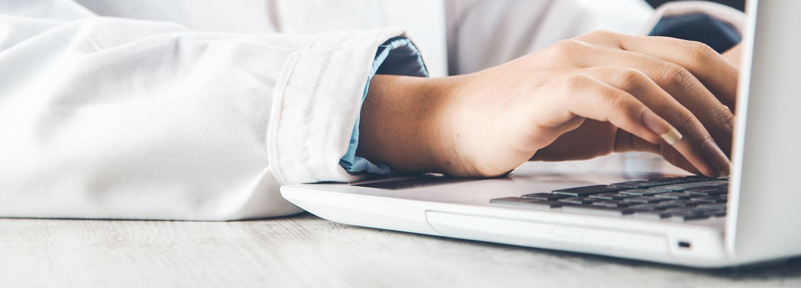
Guess how far the laptop keyboard is from the lens.
A: 13.5cm
B: 29.2cm
C: 42.9cm
D: 19.8cm
B
